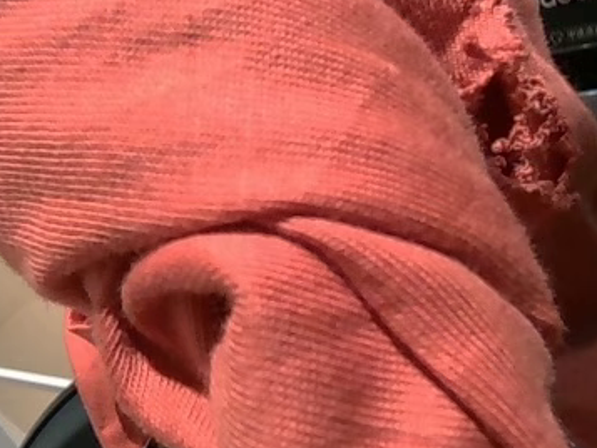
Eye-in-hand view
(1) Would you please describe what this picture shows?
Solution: It shows a close-up of a bunched and folded coral-red ribbed fabric with a frayed, ragged part at the upper right, and bits of dark and tan background at the edges.
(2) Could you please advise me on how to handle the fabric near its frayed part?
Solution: Please hold it gently and avoid pulling on the loose threads, so that it doesn't unravel further.
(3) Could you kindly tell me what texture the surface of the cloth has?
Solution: It has a fine ribbed knit texture with thin parallel lines.
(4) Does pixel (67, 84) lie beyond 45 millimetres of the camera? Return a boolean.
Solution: True
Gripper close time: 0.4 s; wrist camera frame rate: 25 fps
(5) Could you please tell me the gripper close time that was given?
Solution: The gripper close time given is 0.4 s.
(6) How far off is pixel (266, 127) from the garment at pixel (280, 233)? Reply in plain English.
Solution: Pixel (266, 127) lies at a distance from the garment at pixel (280, 233) of about 11 millimetres.
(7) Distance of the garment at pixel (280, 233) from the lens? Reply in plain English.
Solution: Seen from the camera, the garment at pixel (280, 233) lies at a depth of 63 millimetres.
